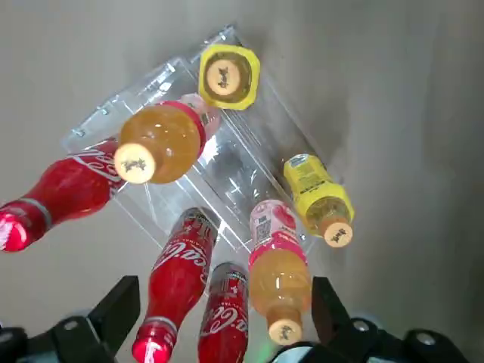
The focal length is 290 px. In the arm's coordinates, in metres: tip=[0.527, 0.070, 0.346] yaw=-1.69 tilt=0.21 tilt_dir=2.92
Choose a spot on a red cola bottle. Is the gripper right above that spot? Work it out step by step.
Red cola bottle: at (81, 181)
Where the gripper would land: (246, 146)
Offset right in the picture ≈ -0.116 m
Offset up in the picture ≈ 0.030 m (as if seen from straight overhead; perspective puts the point's pixel below the landing spot)
Picture right, in the arm's axes = (cos(yaw), sin(yaw)) = (cos(-1.69), sin(-1.69)) = (-0.119, -0.993)
Picture up, in the arm's axes = (-sin(yaw), cos(yaw)) = (0.993, -0.119)
Move = offset right × picture right + offset up × picture up = -0.116 × (-0.119, -0.993) + 0.030 × (0.993, -0.119) = (0.044, 0.112) m
New position = tip + move = (0.527, 0.070) + (0.044, 0.112) = (0.571, 0.182) m
Length of the move = √(0.044² + 0.112²) = 0.120 m
Lined up (within 0.02 m)? 0.120 ≥ 0.02, so no
